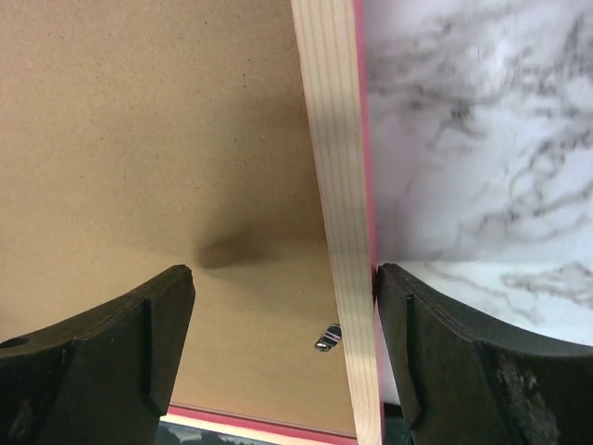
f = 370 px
Vertical direction of the brown board at (155,139) from the small metal clip at (330,338) in the frame: up
With respect to the brown board at (155,139), the small metal clip at (330,338) is positioned to the right in the frame.
